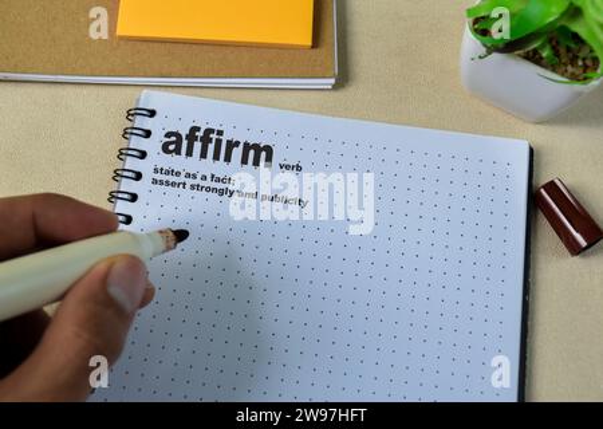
Operator: With the gripper opened to 27 cm, will the white dot grid page fit between the fingers?
Robot: Yes
